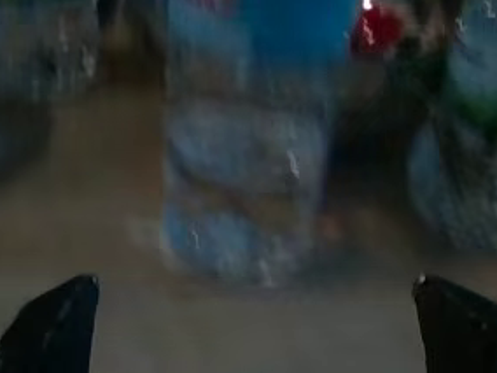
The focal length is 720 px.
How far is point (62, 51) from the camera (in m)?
0.38
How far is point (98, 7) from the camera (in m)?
0.40
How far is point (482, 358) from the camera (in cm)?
8.6
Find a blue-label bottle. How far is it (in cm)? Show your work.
Location: (259, 63)
Endpoints: (166, 21), (346, 47)
Size in pixels = sqrt((346 - 166)**2 + (47 - 21)**2) = 182 px
True size ~ 6.0 cm
Distance = focal length * true size / size in pixels = 720 * 6.0 / 182 = 23.7 cm
